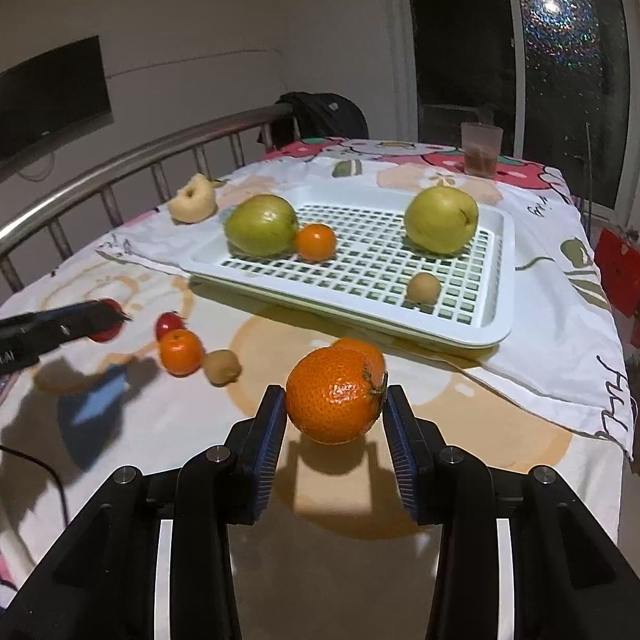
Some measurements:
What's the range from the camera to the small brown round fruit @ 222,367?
21.4 centimeters
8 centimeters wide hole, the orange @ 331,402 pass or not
yes
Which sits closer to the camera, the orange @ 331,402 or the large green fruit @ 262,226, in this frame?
the orange
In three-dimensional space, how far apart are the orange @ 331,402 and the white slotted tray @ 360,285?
19.2 centimeters
